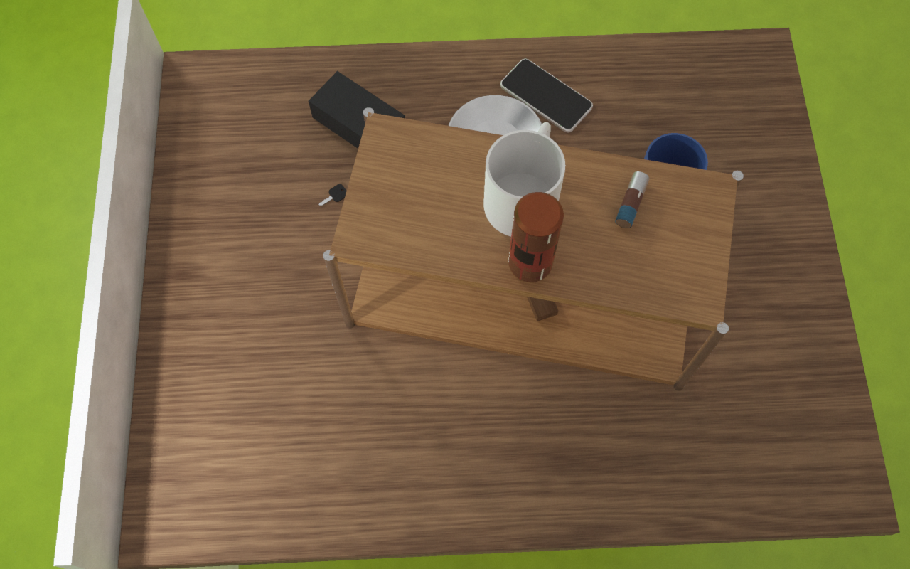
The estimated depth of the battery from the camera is 4 feet.
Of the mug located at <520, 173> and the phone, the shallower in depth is the mug.
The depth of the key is 5 feet.
